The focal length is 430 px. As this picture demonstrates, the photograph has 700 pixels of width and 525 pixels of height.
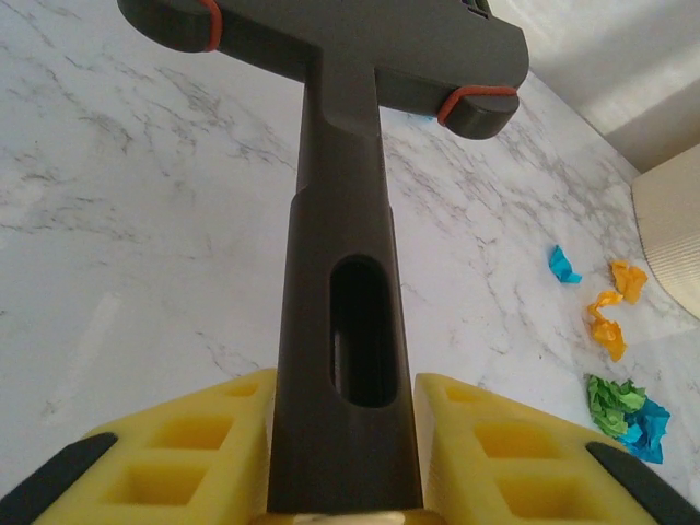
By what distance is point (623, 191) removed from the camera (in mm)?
597

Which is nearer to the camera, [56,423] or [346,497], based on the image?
[346,497]

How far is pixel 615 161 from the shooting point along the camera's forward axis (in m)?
0.62

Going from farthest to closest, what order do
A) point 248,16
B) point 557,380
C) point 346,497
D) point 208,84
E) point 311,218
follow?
point 557,380 > point 208,84 > point 248,16 > point 311,218 > point 346,497

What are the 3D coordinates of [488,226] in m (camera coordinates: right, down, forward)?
(0.121, -0.029, 0.371)

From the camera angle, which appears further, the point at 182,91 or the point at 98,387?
the point at 182,91

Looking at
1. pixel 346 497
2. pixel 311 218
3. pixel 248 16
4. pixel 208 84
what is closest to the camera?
pixel 346 497

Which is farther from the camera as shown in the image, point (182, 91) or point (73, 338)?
point (182, 91)

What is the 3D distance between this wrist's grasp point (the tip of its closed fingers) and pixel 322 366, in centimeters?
2.9

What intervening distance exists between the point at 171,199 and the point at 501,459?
0.658 feet

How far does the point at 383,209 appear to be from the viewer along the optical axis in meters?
0.09

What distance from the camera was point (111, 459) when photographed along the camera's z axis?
0.06m

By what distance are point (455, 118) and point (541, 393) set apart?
27.4cm

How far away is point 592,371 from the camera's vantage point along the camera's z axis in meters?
0.39

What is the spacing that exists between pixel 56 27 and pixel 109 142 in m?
0.07

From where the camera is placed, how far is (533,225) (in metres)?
0.42

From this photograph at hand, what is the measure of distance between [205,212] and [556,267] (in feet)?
1.08

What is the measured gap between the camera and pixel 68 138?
0.20 m

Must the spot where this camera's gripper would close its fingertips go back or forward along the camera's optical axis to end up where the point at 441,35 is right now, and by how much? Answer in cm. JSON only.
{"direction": "forward", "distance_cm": 4.4}

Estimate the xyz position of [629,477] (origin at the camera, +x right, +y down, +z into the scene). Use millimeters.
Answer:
(38, 30, 58)

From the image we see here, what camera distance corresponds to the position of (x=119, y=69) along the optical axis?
0.739ft

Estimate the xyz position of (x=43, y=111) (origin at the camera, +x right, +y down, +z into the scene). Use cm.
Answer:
(-14.1, -6.9, 19.6)

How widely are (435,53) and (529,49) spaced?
1.668 feet

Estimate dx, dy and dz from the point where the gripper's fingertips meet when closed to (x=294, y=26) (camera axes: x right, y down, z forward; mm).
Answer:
(-15, -91, 16)

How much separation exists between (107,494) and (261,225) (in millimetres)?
193

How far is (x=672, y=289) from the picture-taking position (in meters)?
0.55

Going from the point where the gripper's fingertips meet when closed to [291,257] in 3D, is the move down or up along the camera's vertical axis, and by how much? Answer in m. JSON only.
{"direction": "up", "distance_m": 0.030}
